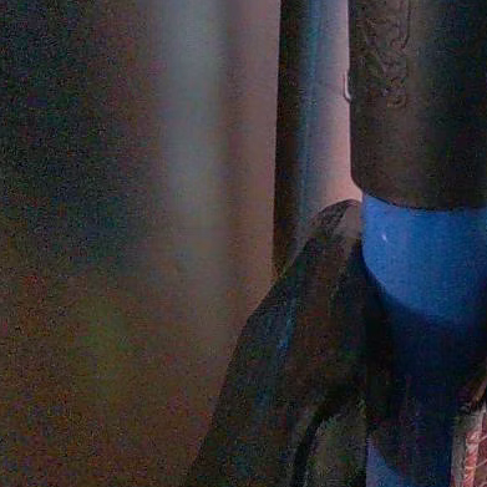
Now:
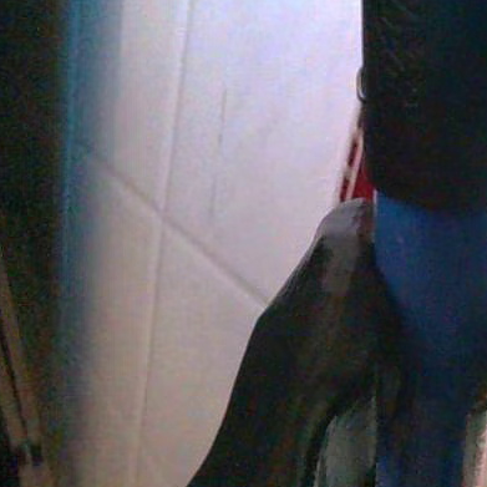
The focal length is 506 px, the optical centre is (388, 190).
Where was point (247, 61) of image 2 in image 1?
hidden
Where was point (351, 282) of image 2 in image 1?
on the gripper
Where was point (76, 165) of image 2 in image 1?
[314, 103]
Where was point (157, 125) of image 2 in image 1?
hidden
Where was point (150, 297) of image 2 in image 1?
hidden
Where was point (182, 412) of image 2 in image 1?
hidden
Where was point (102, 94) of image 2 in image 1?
[334, 51]
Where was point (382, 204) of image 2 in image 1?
on the gripper
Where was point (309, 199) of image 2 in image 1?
hidden
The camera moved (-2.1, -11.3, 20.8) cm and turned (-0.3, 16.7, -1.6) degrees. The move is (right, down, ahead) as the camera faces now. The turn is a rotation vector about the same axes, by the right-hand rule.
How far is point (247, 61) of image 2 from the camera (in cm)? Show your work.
Match in image 1: hidden, so can't triangulate
Estimated depth ≈ 28.8 cm
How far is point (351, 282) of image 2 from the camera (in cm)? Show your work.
Match in image 1: it moves with the camera, so can't triangulate
Estimated depth ≈ 6.4 cm
